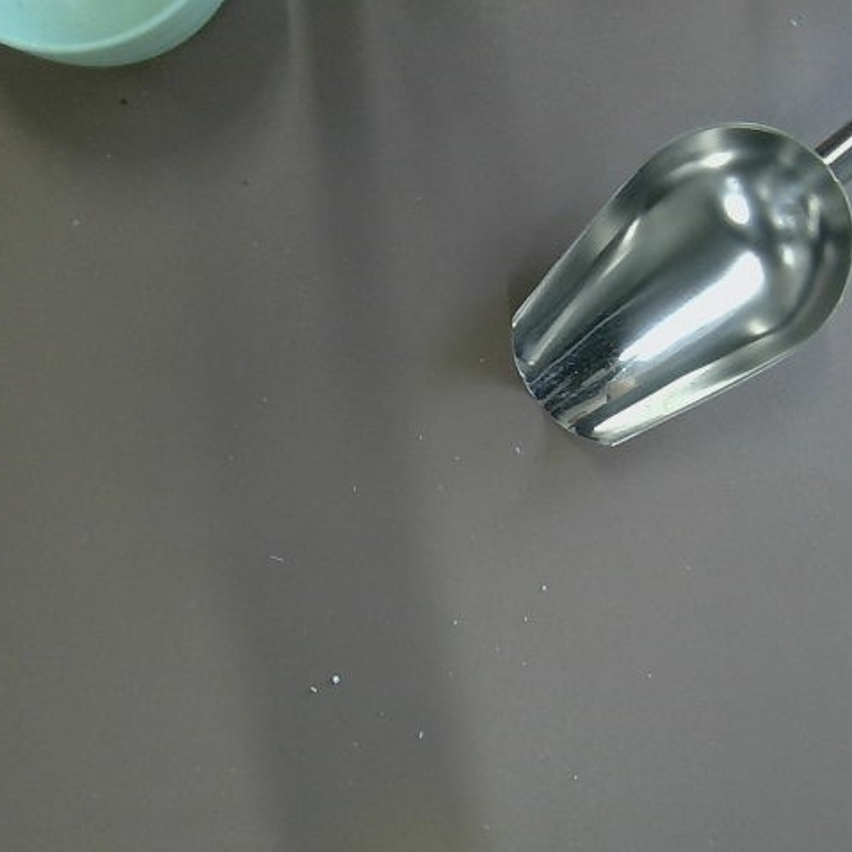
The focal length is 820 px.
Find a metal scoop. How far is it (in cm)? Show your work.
Position in the image: (714, 264)
Opposite edges: (710, 128), (851, 269)
Size in the image = √((851 - 710)² + (269 - 128)²) = 199 px
Real size ≈ 8.0 cm
Distance from the camera = focal length · real size / size in the image = 820 · 8.0 / 199 = 33.0 cm
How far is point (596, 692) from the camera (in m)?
0.371
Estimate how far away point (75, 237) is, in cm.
36.9
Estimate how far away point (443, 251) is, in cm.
36.8
